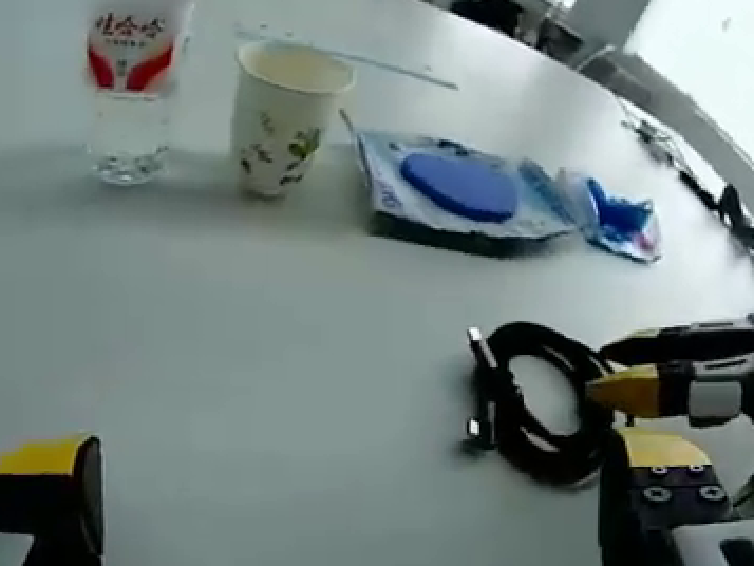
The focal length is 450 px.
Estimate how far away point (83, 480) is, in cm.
7.5
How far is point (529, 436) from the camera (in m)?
0.199
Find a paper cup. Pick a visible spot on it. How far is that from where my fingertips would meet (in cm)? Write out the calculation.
Where the fingertips would meet: pixel (329, 424), depth ≈ 12.4 cm
Paper cup: pixel (286, 93), depth ≈ 21.9 cm
Forward = object depth − fingertip depth = 21.9 − 12.4 = 9.5 cm
Right of the fingertips ≈ -2.4 cm
Down from the fingertips ≈ -13.1 cm
Total distance = √(forward² + right² + down²) = √(9.5² + (-2.4)² + (-13.1)²) = 16.4 cm
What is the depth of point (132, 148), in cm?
22.6
